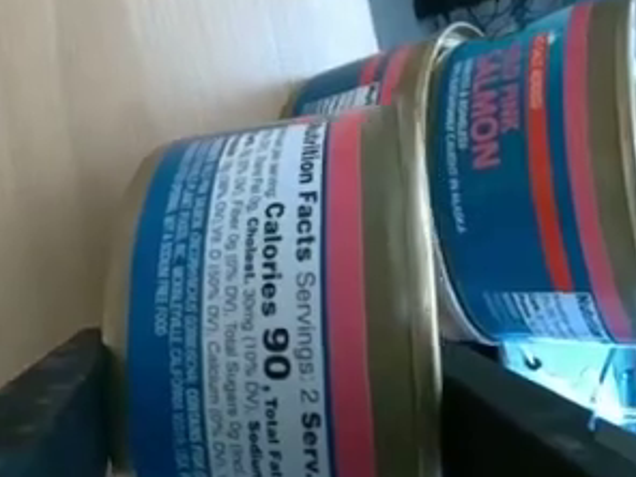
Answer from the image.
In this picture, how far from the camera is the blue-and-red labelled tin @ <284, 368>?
Roughly 9.2 centimetres
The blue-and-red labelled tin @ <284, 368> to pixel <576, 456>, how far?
Roughly 3.6 centimetres
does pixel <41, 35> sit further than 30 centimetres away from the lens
Nope
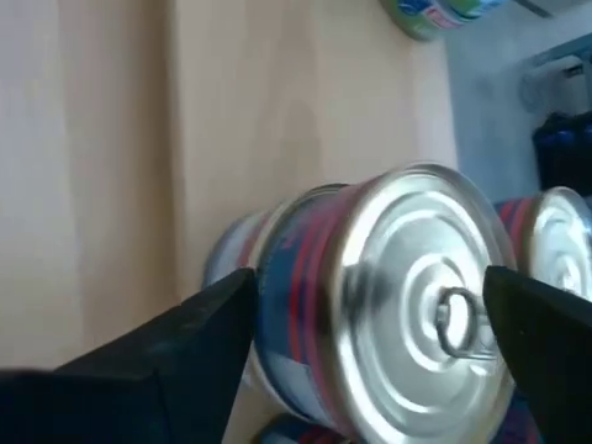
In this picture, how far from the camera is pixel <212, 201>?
Roughly 17.1 centimetres
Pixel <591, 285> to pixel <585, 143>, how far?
Roughly 262.8 centimetres
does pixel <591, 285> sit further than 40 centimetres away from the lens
Nope
